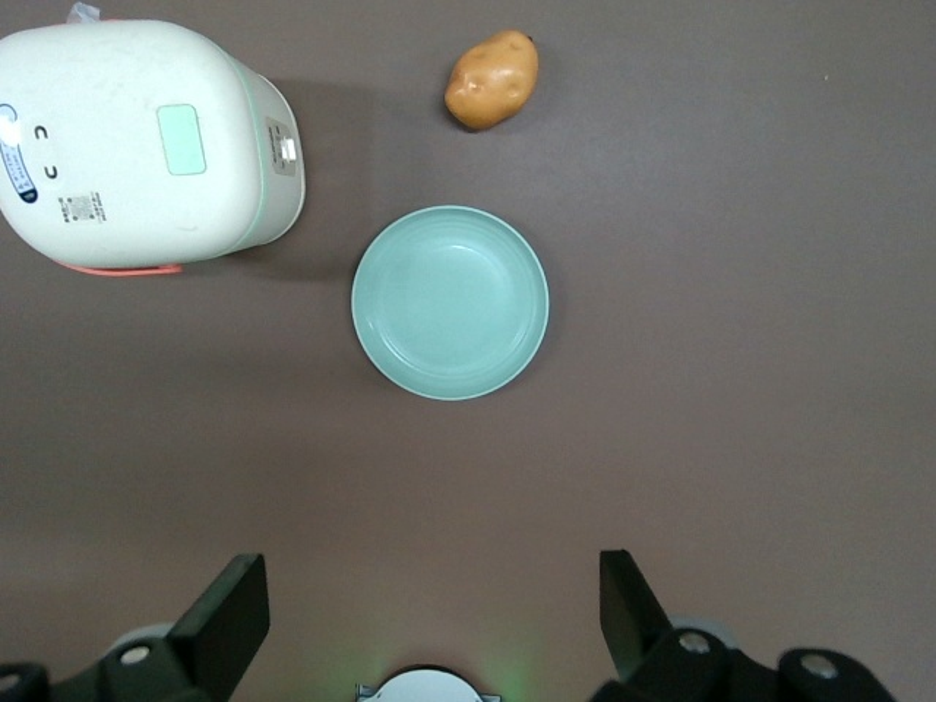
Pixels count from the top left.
In this photo, is the gripper on the right or the left side of the cooker?
[1] left
[2] right
[2] right
Which side should the button be moved toward, right or left in this photo, to come in line with the gripper?
[1] left
[2] right
[2] right
Quick question: up or down in the image to get the gripper away from the cooker?
[1] up
[2] down
[2] down
